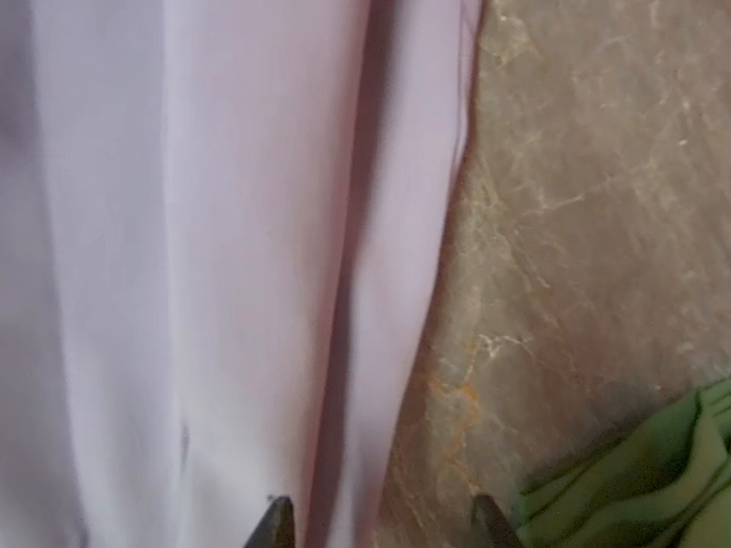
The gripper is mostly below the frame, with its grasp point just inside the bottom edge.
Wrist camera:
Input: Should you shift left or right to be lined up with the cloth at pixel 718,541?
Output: I'd say right.
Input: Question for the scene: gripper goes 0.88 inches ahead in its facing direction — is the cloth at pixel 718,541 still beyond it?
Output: Yes
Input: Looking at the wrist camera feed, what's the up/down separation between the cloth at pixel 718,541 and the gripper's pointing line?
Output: That's 3.2 inches down, gripper frame.
